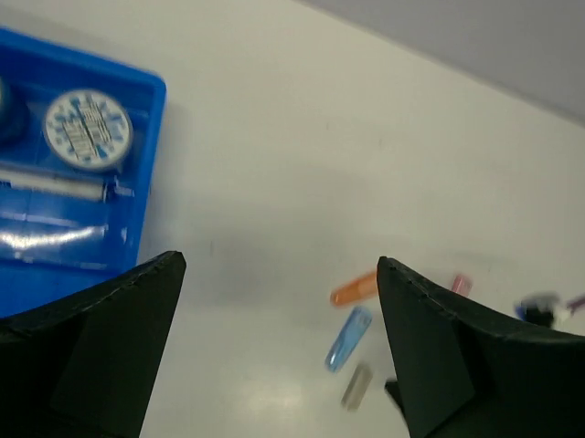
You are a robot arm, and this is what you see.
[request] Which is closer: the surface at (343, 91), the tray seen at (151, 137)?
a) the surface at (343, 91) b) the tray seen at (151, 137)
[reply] b) the tray seen at (151, 137)
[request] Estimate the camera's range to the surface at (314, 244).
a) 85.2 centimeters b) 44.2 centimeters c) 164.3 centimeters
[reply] b) 44.2 centimeters
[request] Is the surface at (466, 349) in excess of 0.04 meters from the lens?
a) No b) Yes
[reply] b) Yes
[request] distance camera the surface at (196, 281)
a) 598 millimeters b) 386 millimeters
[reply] b) 386 millimeters
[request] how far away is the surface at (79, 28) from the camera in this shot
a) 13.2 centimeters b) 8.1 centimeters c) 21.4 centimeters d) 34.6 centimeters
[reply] d) 34.6 centimeters
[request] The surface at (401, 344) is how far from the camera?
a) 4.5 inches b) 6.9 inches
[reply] a) 4.5 inches
